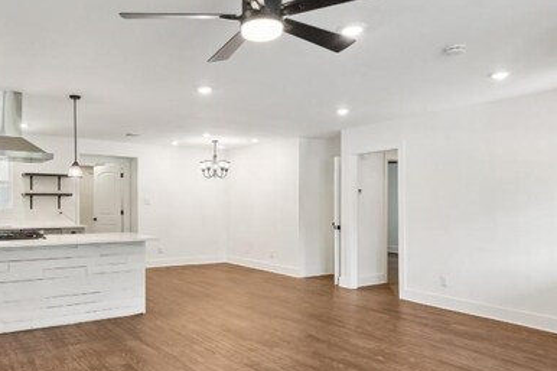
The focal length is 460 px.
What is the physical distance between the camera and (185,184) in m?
9.32

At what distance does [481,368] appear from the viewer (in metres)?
3.87

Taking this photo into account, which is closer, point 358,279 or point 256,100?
point 256,100

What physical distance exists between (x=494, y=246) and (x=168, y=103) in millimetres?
4029

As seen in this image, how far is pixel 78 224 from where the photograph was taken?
7.55 meters

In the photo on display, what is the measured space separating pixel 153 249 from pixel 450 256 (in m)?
5.48

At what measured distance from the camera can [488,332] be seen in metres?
4.92

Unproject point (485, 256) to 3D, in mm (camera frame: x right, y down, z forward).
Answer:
(2323, 806, 5527)

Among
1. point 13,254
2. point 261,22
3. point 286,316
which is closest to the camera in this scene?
point 261,22

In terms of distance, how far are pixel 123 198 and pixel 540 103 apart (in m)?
6.99

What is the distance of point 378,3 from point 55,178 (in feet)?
21.6

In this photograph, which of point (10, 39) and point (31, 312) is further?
point (31, 312)

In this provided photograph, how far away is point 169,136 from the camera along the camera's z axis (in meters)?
7.82

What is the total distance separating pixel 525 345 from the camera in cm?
451

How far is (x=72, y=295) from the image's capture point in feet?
15.8

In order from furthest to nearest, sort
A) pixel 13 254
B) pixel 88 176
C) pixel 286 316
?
pixel 88 176
pixel 286 316
pixel 13 254

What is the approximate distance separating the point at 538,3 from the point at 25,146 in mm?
4670

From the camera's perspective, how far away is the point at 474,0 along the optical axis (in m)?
2.76

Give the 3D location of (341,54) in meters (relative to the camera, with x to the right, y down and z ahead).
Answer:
(0.47, -1.01, 3.61)

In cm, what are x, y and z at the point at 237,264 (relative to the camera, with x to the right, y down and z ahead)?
(-88, 164, 941)

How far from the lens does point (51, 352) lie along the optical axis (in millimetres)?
3822

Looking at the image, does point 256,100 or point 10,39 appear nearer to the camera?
point 10,39

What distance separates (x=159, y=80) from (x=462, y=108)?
3640mm
